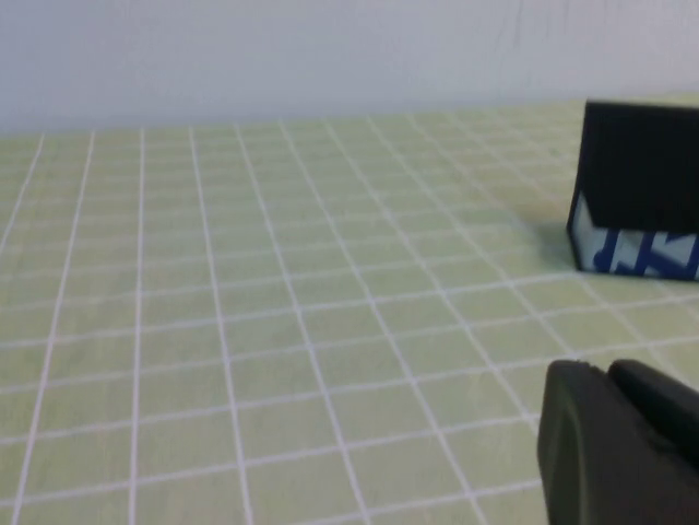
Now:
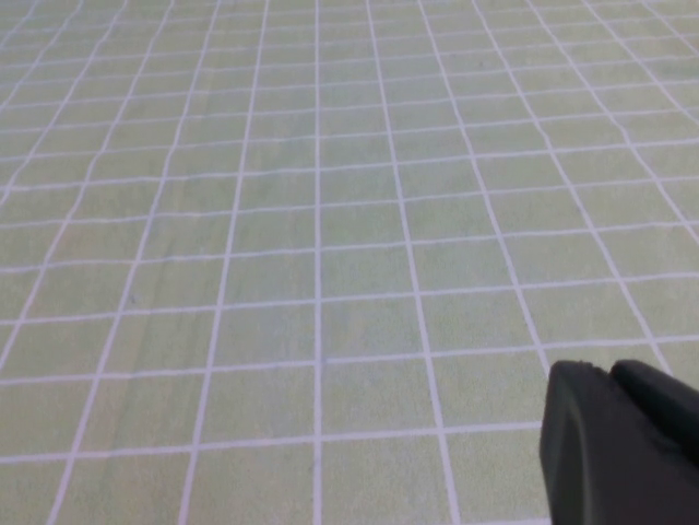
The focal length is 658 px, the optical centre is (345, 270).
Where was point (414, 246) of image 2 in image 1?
[239, 410]
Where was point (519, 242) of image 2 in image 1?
[343, 397]
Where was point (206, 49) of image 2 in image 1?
[21, 202]
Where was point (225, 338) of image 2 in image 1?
out of view
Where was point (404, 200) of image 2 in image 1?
[230, 359]
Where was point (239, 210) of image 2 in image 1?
[48, 382]
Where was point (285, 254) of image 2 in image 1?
[98, 431]
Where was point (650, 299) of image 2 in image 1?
[466, 448]
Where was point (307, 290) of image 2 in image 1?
[121, 471]
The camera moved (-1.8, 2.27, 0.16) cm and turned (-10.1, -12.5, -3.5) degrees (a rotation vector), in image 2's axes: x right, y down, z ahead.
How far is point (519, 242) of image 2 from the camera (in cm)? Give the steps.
Same point in image 1: (343, 397)
Lens distortion: small
Without the rotation = (343, 397) rotated by (10.1, 12.5, 3.5) degrees = (483, 285)
Parallax in y = 285 - 242 = 43 px
Pixels from centre = 285 - 270 = 15 px
Depth = (focal length · move down - pixels from centre · move ahead) / parallax = (658 · 2.27 - 15 · 0.16) / 43 = (1493.66 - 2.4) / 43 = 1491.26 / 43 = 34.7 cm
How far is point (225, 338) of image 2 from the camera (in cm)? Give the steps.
Same point in image 1: out of view, so can't triangulate
Depth ≈ 31.6 cm
